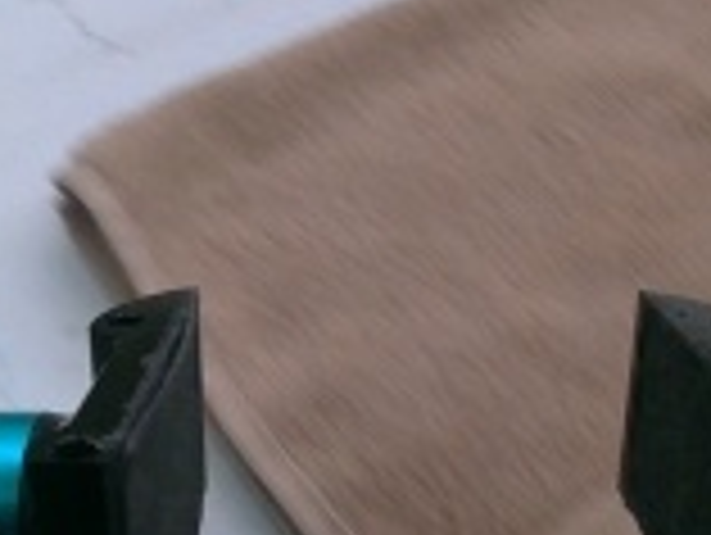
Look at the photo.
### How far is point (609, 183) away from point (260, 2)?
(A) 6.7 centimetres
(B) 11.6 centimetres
B

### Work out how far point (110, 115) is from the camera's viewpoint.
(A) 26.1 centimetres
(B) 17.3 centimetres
A

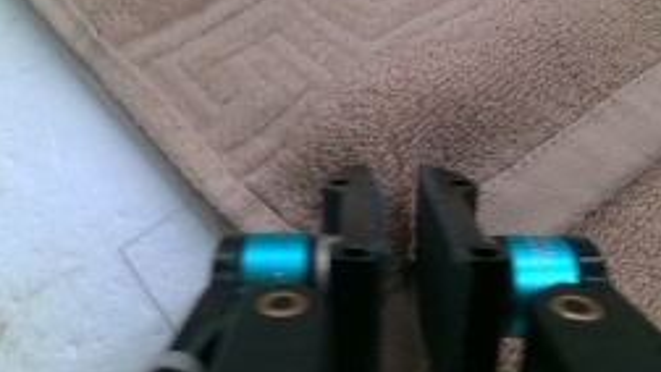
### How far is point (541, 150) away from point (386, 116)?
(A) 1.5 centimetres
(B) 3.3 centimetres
B

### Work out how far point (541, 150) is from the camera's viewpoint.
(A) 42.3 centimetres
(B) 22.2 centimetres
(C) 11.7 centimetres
C

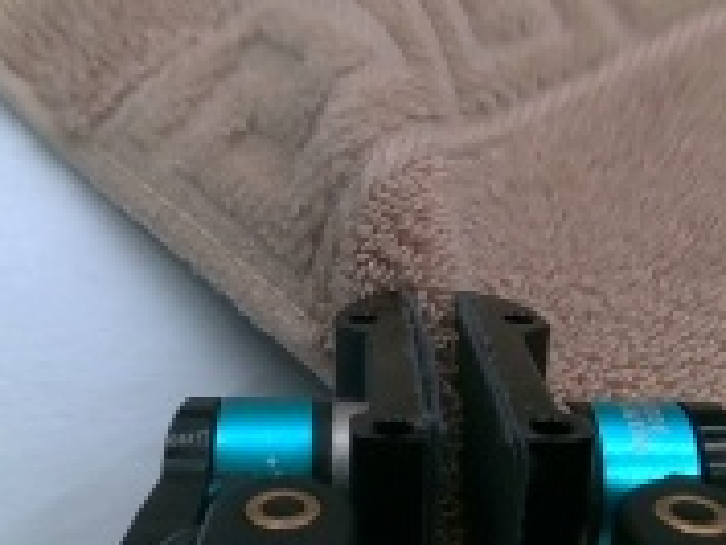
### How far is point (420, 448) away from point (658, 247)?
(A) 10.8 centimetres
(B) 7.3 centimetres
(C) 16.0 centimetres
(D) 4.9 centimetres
B

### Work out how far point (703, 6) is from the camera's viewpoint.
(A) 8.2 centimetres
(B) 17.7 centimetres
B

